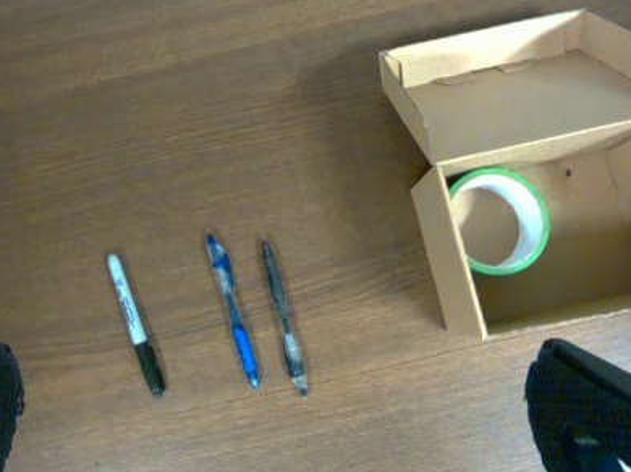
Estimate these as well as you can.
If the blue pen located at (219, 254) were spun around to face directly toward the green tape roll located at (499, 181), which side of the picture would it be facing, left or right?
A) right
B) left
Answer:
A
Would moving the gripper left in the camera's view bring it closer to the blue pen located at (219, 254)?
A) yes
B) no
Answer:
A
